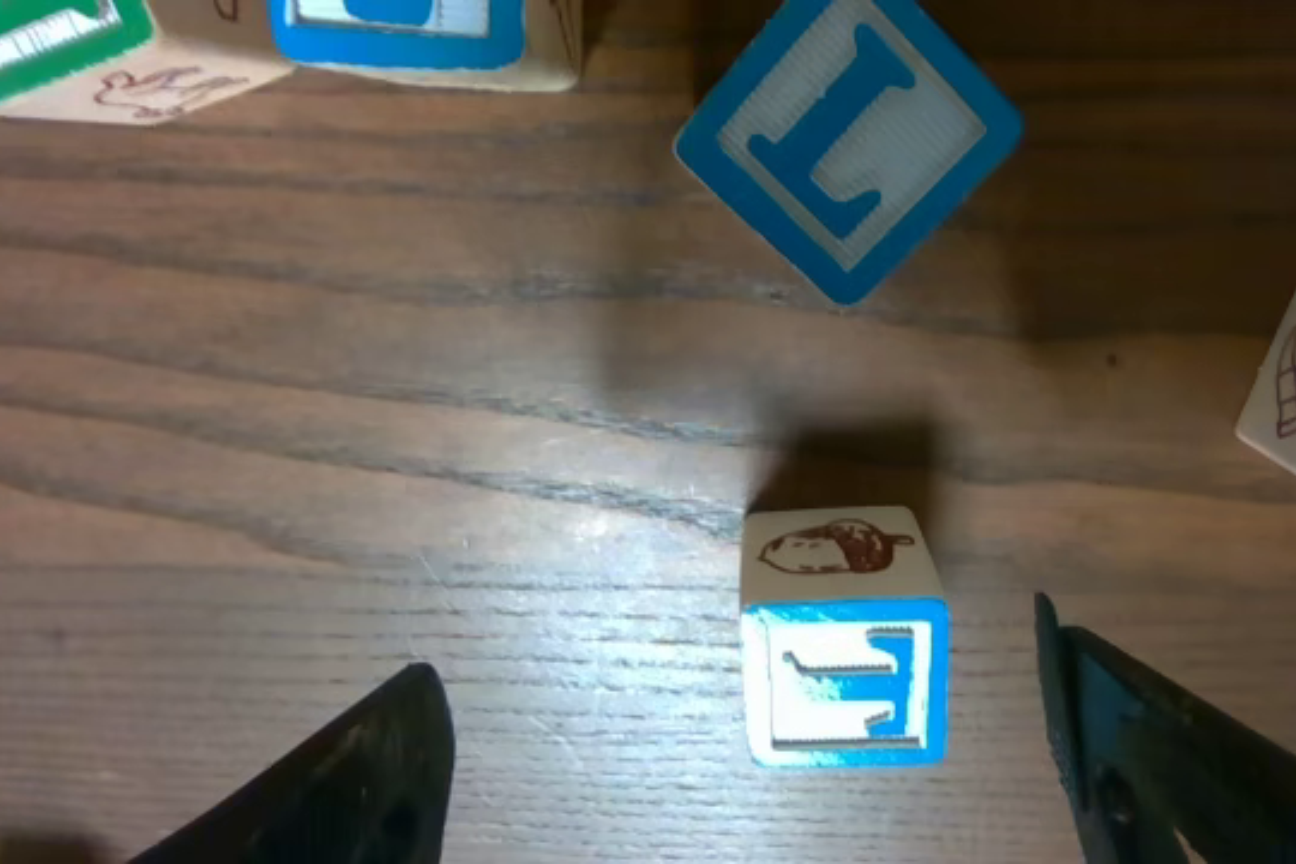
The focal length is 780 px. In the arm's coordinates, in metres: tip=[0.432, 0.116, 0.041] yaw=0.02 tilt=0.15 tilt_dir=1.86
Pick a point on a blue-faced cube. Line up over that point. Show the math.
Blue-faced cube: pixel (846, 615)
Spot straight below the gripper: (729, 632)
Gap right in the image ≈ 0.016 m
Gap up in the image ≈ 0.004 m
Image right, in the arm's axes = (cos(yaw), sin(yaw)) = (cos(0.02), sin(0.02)) = (1.000, 0.020)
Image up, in the arm's axes = (-sin(yaw), cos(yaw)) = (-0.020, 1.000)
Move = gap right · image right + gap up · image up = 0.016 · (1.000, 0.020) + 0.004 · (-0.020, 1.000) = (0.016, 0.004) m
Goal = tip + move = (0.432, 0.116) + (0.016, 0.004) = (0.448, 0.120) m
Distance to move = √(0.016² + 0.004²) = 0.016 m
Lined up to begin with (within 0.02 m)? 0.016 < 0.02, so yes
